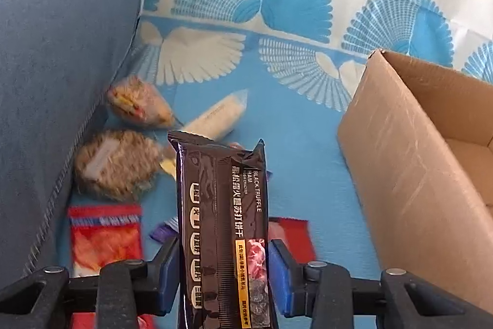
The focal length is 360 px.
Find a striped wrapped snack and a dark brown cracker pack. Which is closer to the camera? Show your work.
Striped wrapped snack: pixel (136, 102), depth: about 35.5 cm
Dark brown cracker pack: pixel (223, 223), depth: about 15.2 cm
Compare the depths: 15.2 < 35.5
Answer: dark brown cracker pack
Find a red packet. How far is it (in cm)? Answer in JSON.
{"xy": [105, 238], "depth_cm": 27.5}
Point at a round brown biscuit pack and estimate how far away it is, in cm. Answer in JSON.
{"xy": [116, 165], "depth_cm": 32.0}
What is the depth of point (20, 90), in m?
0.201
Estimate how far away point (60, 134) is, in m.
0.262
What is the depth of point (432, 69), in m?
0.396
